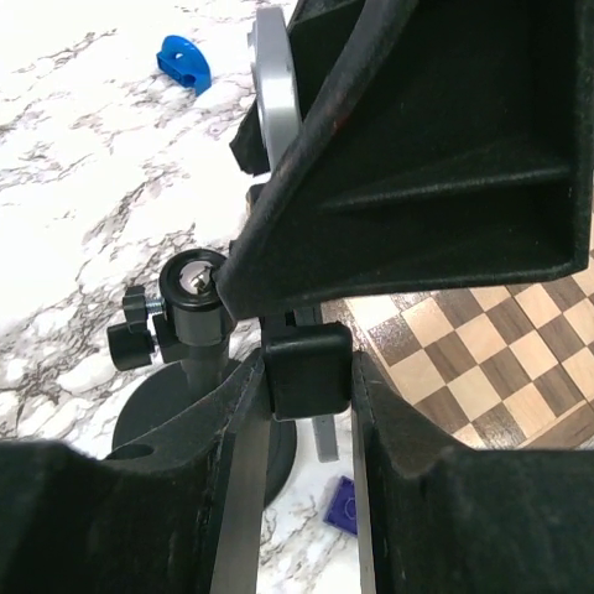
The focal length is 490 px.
What width must the gripper clear to close on the blue clip located at x=180, y=58?
(1) 4.9 centimeters
(2) 2.7 centimeters
(3) 1.5 centimeters
1
Distance of the chessboard located at x=521, y=365 from the lens?
(1) 36.1 centimeters
(2) 61.7 centimeters
1
From where this photo was taken, how far away is the blue clip located at x=180, y=58?
(1) 93.5 centimeters
(2) 42.3 centimeters
(3) 62.9 centimeters
2
